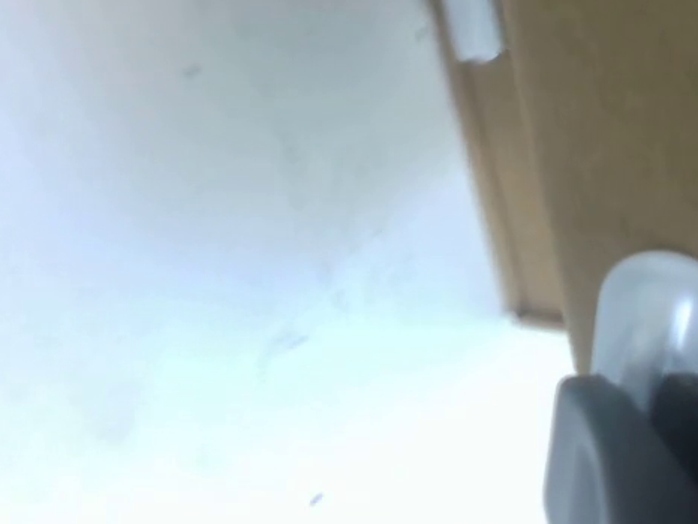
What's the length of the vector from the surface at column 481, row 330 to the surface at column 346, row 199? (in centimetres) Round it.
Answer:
Close to 10cm.
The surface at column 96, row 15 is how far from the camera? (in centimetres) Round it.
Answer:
Maybe 23cm.
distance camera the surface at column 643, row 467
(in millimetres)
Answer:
Estimated at 92mm.
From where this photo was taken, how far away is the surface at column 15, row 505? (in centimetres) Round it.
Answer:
The depth is 22cm.
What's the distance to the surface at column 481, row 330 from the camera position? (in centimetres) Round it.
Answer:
It's about 39cm away.
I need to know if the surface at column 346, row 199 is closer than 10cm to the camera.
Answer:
no
